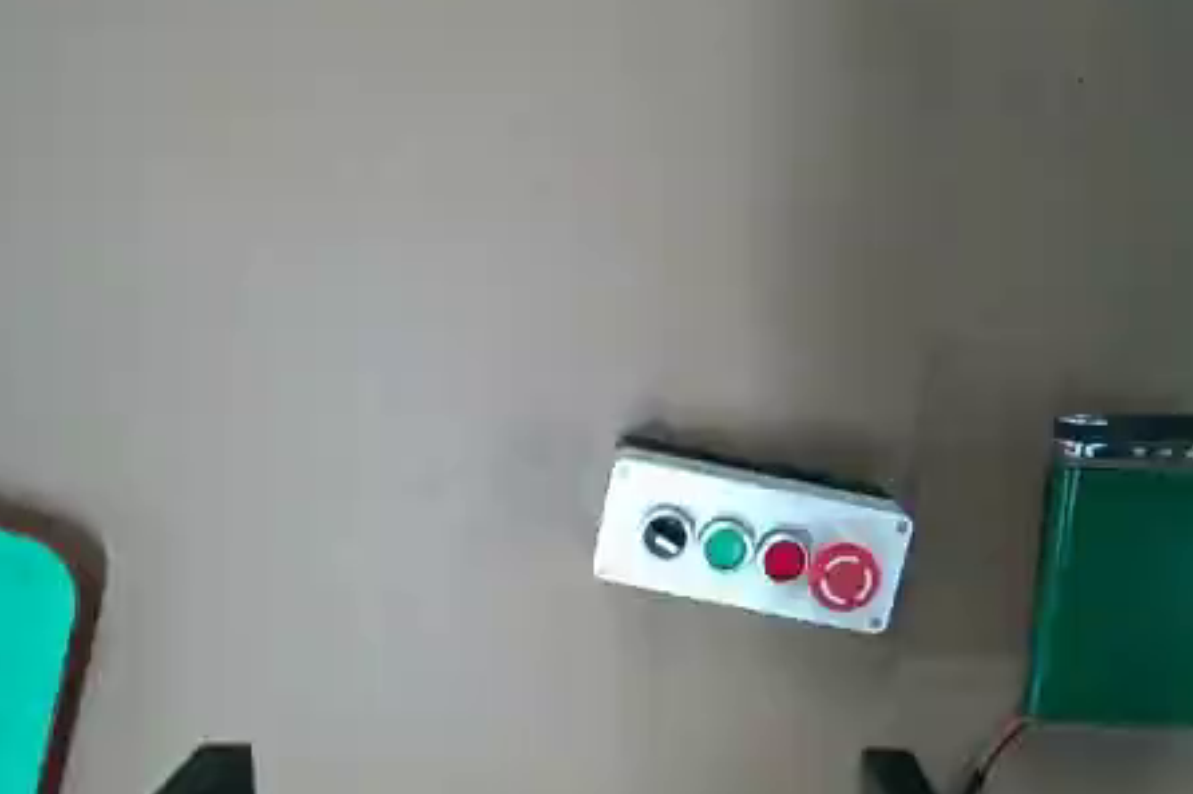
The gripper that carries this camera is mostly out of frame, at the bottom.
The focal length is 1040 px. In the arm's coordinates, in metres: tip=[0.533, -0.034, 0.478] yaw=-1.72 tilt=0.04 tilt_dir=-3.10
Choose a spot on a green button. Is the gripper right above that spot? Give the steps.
Green button: at (726, 546)
Going straight down, the gripper lands at: (614, 385)
Gap right in the image ≈ 0.062 m
Gap up in the image ≈ -0.081 m
Image right, in the arm's axes = (cos(yaw), sin(yaw)) = (cos(-1.72), sin(-1.72)) = (-0.149, -0.989)
Image up, in the arm's axes = (-sin(yaw), cos(yaw)) = (0.989, -0.149)
Move = gap right × image right + gap up × image up = 0.062 × (-0.149, -0.989) + (-0.081) × (0.989, -0.149) = (-0.089, -0.049) m
Target = tip + move = (0.533, -0.034) + (-0.089, -0.049) = (0.444, -0.083) m
Distance to move = √((-0.089)² + (-0.049)²) = 0.102 m
Lined up (within 0.02 m)? 0.102 ≥ 0.02, so no
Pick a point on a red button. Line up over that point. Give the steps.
Red button: at (843, 573)
Going straight down, the gripper lands at: (614, 385)
Gap right in the image ≈ 0.125 m
Gap up in the image ≈ -0.092 m
Image right, in the arm's axes = (cos(yaw), sin(yaw)) = (cos(-1.72), sin(-1.72)) = (-0.149, -0.989)
Image up, in the arm's axes = (-sin(yaw), cos(yaw)) = (0.989, -0.149)
Move = gap right × image right + gap up × image up = 0.125 × (-0.149, -0.989) + (-0.092) × (0.989, -0.149) = (-0.110, -0.110) m
Target = tip + move = (0.533, -0.034) + (-0.110, -0.110) = (0.423, -0.144) m
Distance to move = √((-0.110)² + (-0.110)²) = 0.156 m
Lined up to begin with (within 0.02 m)? 0.156 ≥ 0.02, so no
